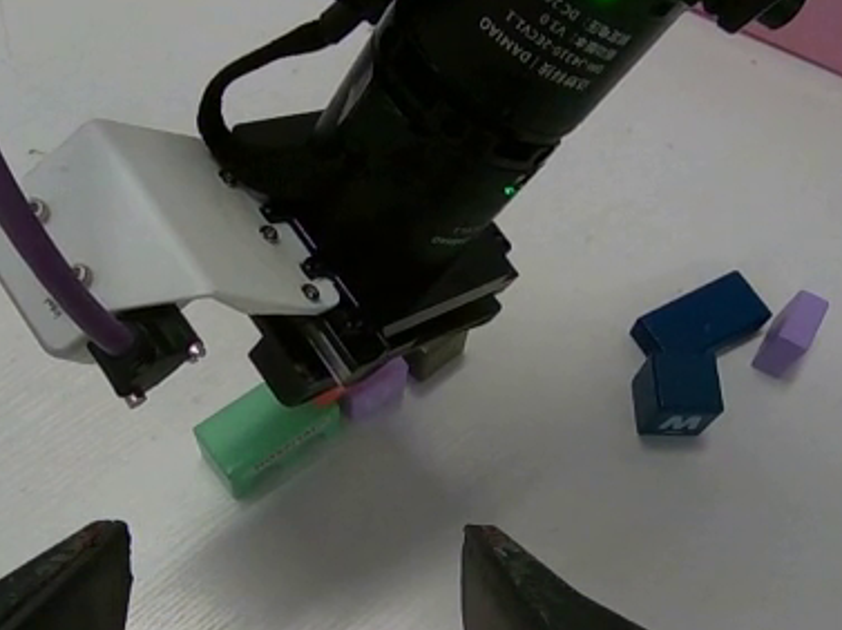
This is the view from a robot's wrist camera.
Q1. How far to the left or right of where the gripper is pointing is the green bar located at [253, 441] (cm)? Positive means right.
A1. -2.6

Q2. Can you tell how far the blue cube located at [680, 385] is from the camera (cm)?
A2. 38.9

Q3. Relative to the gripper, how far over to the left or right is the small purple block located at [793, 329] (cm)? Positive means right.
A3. +21.9

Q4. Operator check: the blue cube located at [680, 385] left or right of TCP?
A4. right

